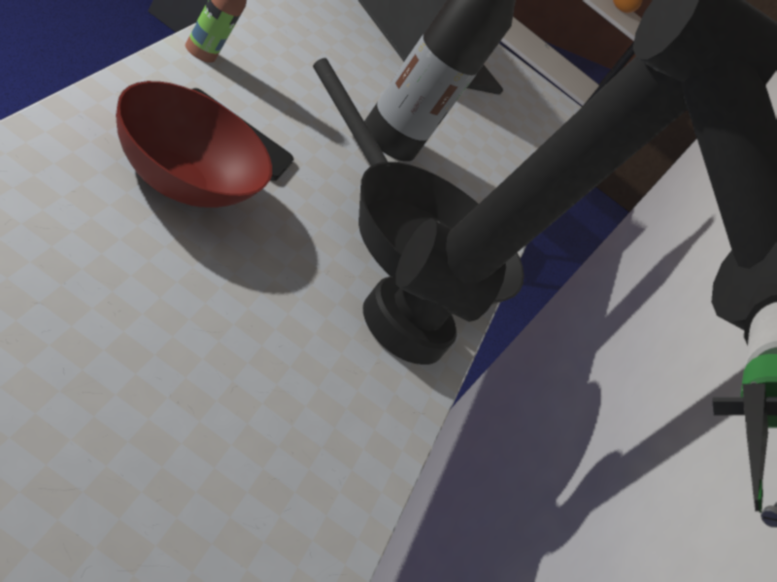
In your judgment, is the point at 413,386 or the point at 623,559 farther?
the point at 413,386

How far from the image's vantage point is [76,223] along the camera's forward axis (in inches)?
40.26

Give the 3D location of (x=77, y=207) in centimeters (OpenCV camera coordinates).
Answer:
(-30.1, -8.1, 104.0)

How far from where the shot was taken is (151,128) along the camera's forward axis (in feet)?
3.863

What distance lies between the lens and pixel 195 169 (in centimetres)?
118.9

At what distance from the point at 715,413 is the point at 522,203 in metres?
0.361

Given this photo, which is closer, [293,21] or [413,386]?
[413,386]

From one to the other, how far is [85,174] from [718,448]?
0.667 m

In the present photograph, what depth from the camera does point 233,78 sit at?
4.560ft

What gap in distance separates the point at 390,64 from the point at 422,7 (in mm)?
101

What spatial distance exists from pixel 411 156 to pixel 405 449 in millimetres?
553

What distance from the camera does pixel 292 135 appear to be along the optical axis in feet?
4.496

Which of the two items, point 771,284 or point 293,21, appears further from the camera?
point 293,21

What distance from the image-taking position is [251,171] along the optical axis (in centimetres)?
119.0

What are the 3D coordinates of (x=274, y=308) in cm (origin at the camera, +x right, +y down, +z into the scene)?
(-11.6, 1.8, 109.8)

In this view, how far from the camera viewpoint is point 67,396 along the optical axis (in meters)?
0.869

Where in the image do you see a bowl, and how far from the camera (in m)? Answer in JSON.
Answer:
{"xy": [189, 145], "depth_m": 1.204}

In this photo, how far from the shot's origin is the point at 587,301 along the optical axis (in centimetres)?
193.3
